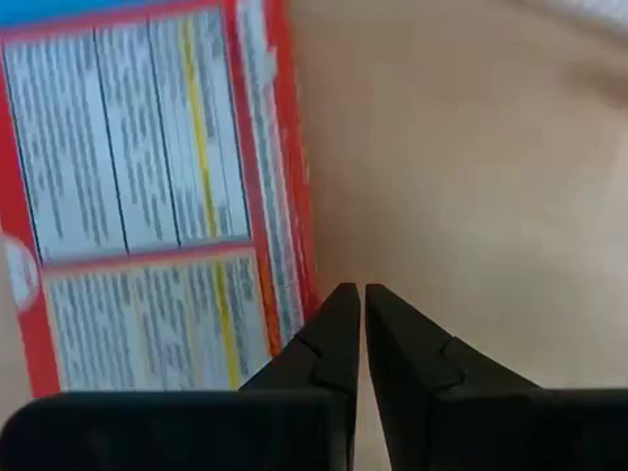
<question>The small red-white box at (138, 196): more than 0.2 meters from the lens or not?</question>
<answer>No.</answer>
<question>From this vantage point, how far off is the spot at pixel (338, 100)? A rough figure will do.</question>
<answer>0.12 meters.</answer>
<question>Compute the norm of the vector from the spot at pixel (509, 380) to the small red-white box at (138, 196). A rough figure will do.</question>
<answer>0.09 meters.</answer>
<question>Tell me if the spot at pixel (509, 380) is nearer to the camera than 0.04 meters.</question>
<answer>No.</answer>
